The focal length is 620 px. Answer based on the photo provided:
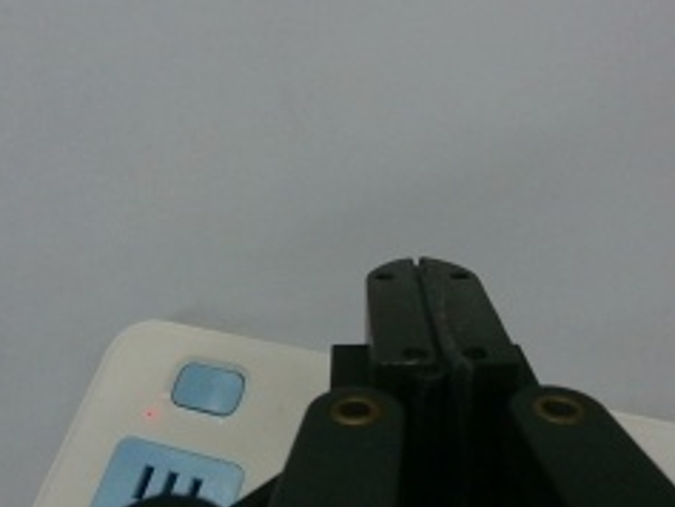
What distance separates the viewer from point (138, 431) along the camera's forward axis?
15.4 cm

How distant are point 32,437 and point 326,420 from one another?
154 millimetres

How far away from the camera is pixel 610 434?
66mm

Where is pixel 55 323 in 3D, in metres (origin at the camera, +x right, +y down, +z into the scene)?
(-0.093, 0.023, 0.210)

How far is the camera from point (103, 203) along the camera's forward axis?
0.233 meters

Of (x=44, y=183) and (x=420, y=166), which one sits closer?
(x=420, y=166)

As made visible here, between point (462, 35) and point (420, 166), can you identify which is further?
point (462, 35)

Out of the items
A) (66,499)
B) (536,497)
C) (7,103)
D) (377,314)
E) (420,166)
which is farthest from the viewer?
(7,103)

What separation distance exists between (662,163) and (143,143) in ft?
0.623

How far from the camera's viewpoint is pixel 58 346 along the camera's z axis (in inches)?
8.06

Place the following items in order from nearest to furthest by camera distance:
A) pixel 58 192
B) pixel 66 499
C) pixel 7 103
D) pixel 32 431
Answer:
1. pixel 66 499
2. pixel 32 431
3. pixel 58 192
4. pixel 7 103

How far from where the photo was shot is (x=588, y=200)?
20.1 centimetres

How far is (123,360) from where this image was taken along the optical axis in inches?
6.50

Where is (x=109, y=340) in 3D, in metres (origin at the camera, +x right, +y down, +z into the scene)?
(-0.073, 0.028, 0.203)

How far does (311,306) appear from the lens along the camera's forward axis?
19.7cm

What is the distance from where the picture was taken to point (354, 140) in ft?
0.753

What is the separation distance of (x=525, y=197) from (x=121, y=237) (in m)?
0.142

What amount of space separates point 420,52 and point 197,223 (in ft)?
0.364

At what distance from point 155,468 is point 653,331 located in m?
0.141

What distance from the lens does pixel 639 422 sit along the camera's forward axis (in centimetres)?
13.5

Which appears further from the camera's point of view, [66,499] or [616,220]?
[616,220]

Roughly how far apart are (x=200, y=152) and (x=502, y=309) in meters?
0.127

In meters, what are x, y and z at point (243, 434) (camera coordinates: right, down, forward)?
(-0.022, 0.044, 0.149)
